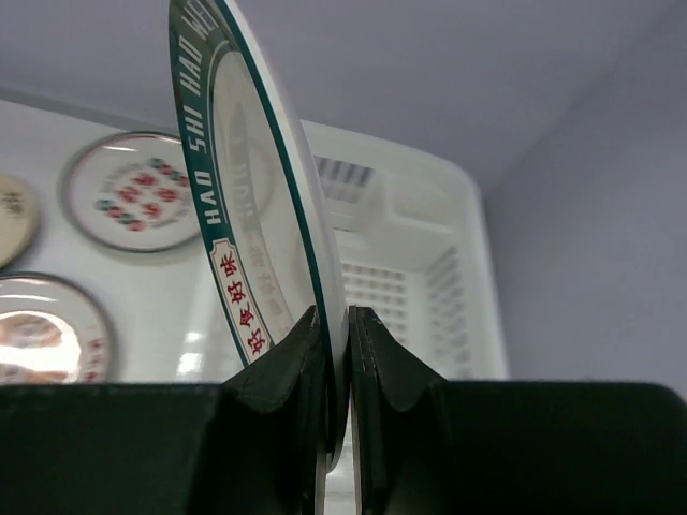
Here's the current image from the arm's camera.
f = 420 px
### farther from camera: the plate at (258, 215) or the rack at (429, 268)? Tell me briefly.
Farther: the rack

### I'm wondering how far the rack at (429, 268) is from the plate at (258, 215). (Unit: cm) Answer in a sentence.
It's about 44.6 cm.

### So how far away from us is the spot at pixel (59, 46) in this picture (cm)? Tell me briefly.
Somewhere near 54.8 cm.

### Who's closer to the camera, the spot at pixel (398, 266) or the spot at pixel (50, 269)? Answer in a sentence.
The spot at pixel (50, 269) is nearer.

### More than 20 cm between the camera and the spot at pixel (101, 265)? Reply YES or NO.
YES

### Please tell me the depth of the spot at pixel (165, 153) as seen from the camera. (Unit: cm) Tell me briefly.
Depth: 60.2 cm.

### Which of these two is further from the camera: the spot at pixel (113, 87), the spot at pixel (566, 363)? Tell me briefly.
Looks like the spot at pixel (113, 87).

